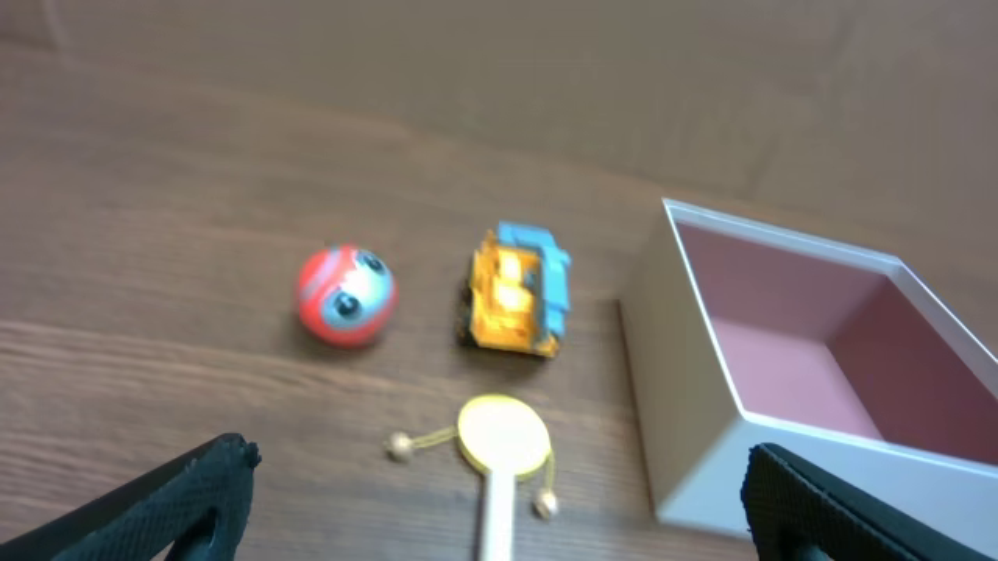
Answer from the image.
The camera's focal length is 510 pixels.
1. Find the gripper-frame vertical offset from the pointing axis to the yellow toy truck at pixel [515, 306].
7.2 cm down
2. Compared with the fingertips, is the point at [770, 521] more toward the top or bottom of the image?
bottom
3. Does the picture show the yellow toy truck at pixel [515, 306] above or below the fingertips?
above
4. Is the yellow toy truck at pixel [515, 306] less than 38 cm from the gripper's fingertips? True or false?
true
